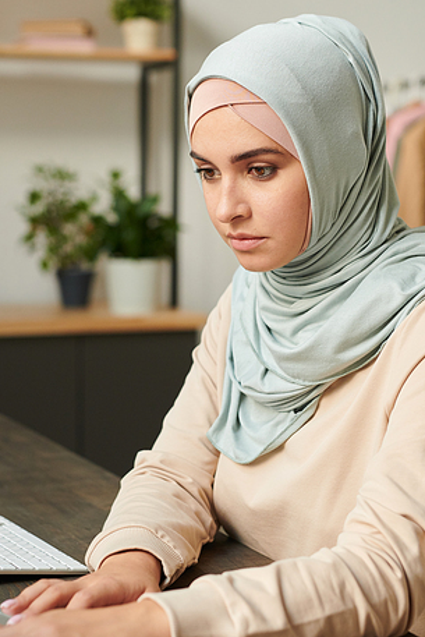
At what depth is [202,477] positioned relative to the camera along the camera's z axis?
1.32 meters

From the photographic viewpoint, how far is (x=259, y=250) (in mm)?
1142

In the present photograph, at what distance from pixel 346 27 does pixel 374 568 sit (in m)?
0.65

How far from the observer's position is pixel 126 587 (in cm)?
101

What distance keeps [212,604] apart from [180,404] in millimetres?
537

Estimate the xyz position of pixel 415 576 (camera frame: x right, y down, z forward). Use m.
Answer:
(0.19, 0.24, 0.96)

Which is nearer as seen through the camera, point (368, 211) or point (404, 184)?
point (368, 211)

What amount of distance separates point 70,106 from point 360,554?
3037mm

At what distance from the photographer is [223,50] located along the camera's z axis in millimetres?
1175

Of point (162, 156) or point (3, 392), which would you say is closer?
point (3, 392)

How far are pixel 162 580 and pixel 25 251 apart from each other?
2754 millimetres

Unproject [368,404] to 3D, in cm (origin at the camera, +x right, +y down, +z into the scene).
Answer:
(18, 10, 115)

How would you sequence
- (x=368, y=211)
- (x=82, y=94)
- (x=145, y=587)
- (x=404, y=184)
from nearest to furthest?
(x=145, y=587)
(x=368, y=211)
(x=404, y=184)
(x=82, y=94)

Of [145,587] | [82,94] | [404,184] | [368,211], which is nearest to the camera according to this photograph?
[145,587]

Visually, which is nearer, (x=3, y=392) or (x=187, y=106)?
(x=187, y=106)

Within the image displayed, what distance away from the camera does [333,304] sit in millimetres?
1186

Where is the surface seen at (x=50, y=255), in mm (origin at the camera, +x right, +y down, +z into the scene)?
(-564, -219, 3480)

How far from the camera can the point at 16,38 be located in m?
3.65

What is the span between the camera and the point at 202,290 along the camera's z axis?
4023mm

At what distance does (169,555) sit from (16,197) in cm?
276

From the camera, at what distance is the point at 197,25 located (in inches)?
152

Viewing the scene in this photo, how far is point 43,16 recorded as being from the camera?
3665 mm

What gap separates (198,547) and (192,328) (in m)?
2.19
